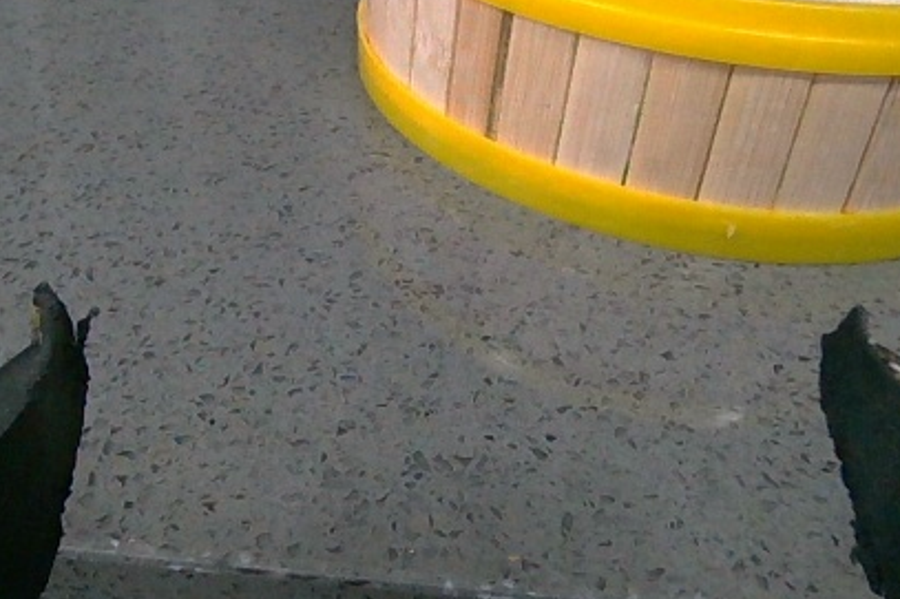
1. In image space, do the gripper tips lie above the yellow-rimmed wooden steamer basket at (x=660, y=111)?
no
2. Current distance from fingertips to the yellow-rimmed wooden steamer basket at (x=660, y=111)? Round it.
5 in
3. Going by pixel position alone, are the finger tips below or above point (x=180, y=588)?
above
